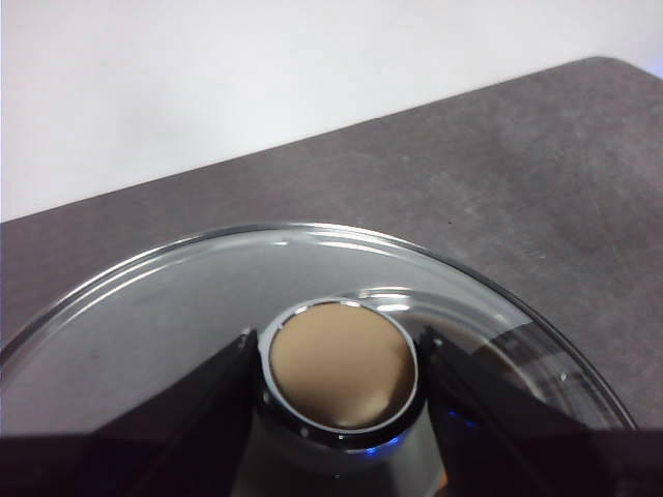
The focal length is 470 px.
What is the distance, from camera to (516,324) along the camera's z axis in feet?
0.639

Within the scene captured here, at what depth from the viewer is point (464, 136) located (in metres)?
0.802

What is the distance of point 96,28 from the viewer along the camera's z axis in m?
0.569

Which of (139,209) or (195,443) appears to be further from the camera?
(139,209)

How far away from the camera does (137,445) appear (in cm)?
7.0

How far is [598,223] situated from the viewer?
63.9cm

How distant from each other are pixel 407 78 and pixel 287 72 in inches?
9.05

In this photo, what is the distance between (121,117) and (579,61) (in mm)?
902

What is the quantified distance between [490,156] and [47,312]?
69.7 cm

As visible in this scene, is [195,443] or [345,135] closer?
[195,443]

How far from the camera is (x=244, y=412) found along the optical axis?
0.112 metres

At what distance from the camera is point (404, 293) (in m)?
0.205

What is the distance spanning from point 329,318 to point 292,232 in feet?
0.321

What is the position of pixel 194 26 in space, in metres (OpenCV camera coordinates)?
(-0.189, -0.291, 0.617)

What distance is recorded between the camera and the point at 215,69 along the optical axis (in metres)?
0.665

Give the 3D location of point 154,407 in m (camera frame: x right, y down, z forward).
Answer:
(-0.034, 0.029, 0.088)

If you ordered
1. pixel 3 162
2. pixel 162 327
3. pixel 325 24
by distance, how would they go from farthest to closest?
pixel 325 24
pixel 3 162
pixel 162 327
